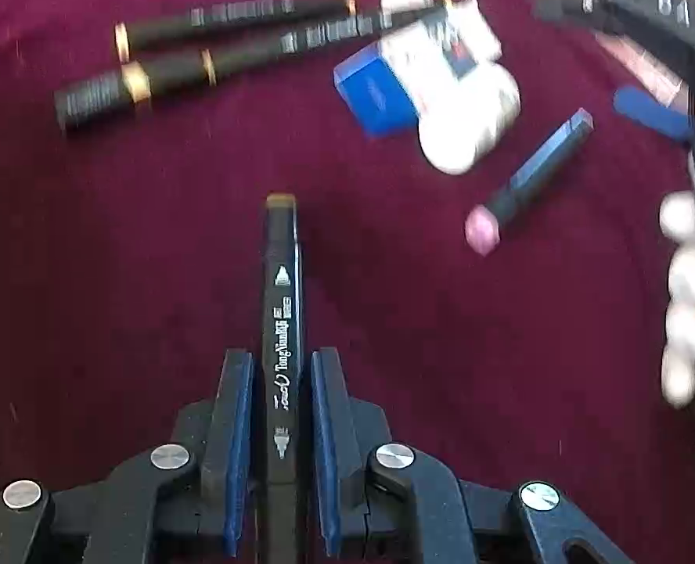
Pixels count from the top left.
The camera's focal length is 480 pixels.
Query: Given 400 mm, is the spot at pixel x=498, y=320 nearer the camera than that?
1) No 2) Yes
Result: 2) Yes
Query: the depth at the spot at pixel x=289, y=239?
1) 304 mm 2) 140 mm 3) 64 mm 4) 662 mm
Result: 2) 140 mm
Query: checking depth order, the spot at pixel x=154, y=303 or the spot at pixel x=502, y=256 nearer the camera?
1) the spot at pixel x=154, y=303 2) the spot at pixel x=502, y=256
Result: 1) the spot at pixel x=154, y=303
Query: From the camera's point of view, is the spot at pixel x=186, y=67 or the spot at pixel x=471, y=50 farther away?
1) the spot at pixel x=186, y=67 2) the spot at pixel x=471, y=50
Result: 2) the spot at pixel x=471, y=50
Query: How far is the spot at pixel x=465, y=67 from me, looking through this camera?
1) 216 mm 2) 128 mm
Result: 1) 216 mm
